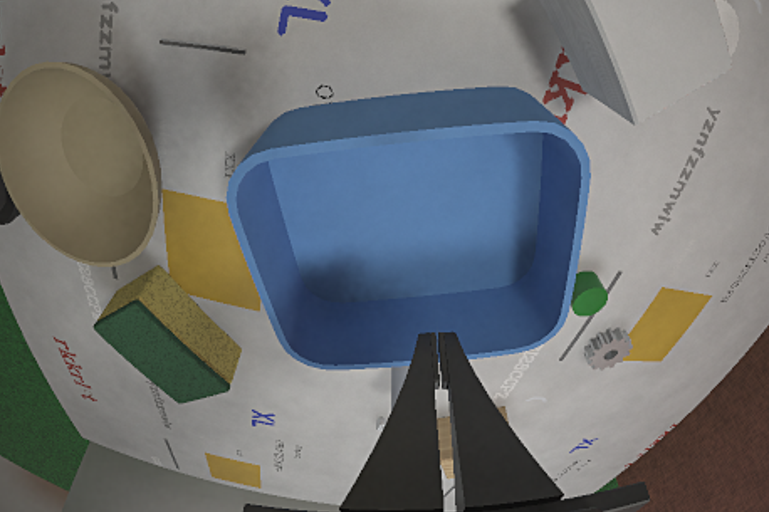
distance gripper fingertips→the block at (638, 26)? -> The block at (638, 26) is 13.1 centimetres away.
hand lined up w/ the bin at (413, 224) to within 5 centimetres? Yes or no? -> Yes
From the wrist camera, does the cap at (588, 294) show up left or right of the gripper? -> Right for the cap at (588, 294).
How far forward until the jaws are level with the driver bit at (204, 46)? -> Roughly 10.1 centimetres ahead of the tips.
